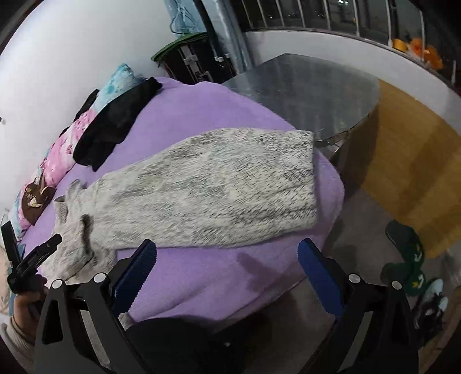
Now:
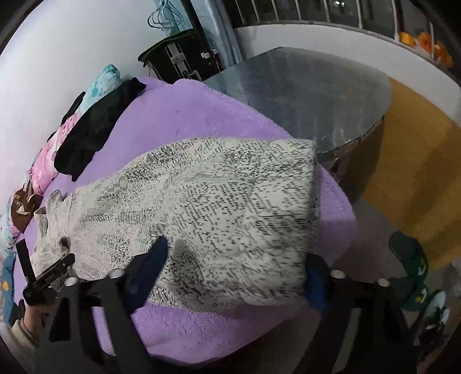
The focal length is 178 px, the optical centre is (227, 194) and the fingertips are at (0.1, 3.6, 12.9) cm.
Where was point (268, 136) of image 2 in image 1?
[283, 128]
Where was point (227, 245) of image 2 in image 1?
[267, 188]
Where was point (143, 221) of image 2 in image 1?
[191, 186]
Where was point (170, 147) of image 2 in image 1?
[211, 132]
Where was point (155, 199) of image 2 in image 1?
[200, 169]
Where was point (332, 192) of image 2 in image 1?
[325, 165]
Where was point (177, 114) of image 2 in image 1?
[203, 112]
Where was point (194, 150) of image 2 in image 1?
[229, 134]
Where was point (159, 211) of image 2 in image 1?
[212, 176]
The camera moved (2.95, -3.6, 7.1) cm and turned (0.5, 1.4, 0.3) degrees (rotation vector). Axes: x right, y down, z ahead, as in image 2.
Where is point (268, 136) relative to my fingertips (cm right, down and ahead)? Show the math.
Same point in image 1: (283, 128)
Lens distortion: small
Corrected for the turn = (283, 128) rotated by (-0.5, -1.4, -0.3) degrees = (278, 130)
Disparity in x = 278 − 268 = 10 px
Pixels from centre = 278 − 227 = 51 px
Depth = (focal length × move right − pixels from centre × move ahead) ÷ disparity = (178 × 2.95 − 51 × 7.1) ÷ 10 = (525.1 − 362.1) ÷ 10 = 163 ÷ 10 = 16.3 cm
Right of the camera ≈ 4.0 cm
Down from the camera ≈ -5.7 cm
From the fingertips = (right, down, depth) − fingertips = (4.0, -5.7, 16.3) − (0.1, 3.6, 12.9) = (3.9, -9.3, 3.4) cm
Would closing now pinch that exact spot? no
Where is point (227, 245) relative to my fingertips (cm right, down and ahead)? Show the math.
Same point in image 1: (267, 188)
Lens distortion: small
Corrected for the turn = (267, 188) rotated by (-0.5, -1.4, -0.3) degrees = (262, 189)
Disparity in y = 189 − 245 = -56 px
Pixels from centre = 189 − 194 = -5 px
Depth = (focal length × move down − pixels from centre × move ahead) ÷ disparity = (178 × (-3.6) − (-5) × 7.1) ÷ (-56) = (-640.8 − (-35.5)) ÷ (-56) = -605.3 ÷ (-56) = 10.8 cm
Right of the camera = (x − centre x) × depth ÷ focal length = (227 − 227) × 10.8 ÷ 178 = 0.0 cm
Down from the camera = (y − centre y) × depth ÷ focal length = (245 − 194) × 10.8 ÷ 178 = 3.1 cm
From the fingertips = (right, down, depth) − fingertips = (0.0, 3.1, 10.8) − (0.1, 3.6, 12.9) = (-0.1, -0.5, -2.1) cm
Would closing now pinch that exact spot? yes
